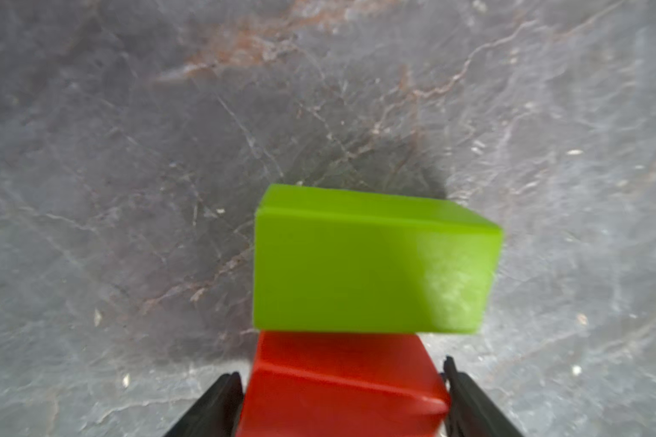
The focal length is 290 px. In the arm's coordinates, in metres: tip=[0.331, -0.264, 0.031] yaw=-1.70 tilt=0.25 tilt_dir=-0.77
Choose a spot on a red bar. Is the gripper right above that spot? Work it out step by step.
Red bar: pixel (337, 409)
Going straight down, the gripper lands at: (337, 393)
Gap right in the image ~ -0.002 m
Gap up in the image ~ 0.011 m (measured parallel to the ground, though from here the point appears below the landing spot)
Image right, in the arm's axes = (cos(yaw), sin(yaw)) = (cos(-1.70), sin(-1.70)) = (-0.129, -0.992)
Image up, in the arm's axes = (-sin(yaw), cos(yaw)) = (0.992, -0.129)
Move = gap right * image right + gap up * image up = -0.002 * (-0.129, -0.992) + 0.011 * (0.992, -0.129) = (0.011, 0.001) m
Target = tip + move = (0.331, -0.264) + (0.011, 0.001) = (0.342, -0.263) m
Length of the move = sqrt(0.011**2 + 0.001**2) = 0.011 m
Lined up (within 0.02 m)? 0.011 < 0.02, so yes
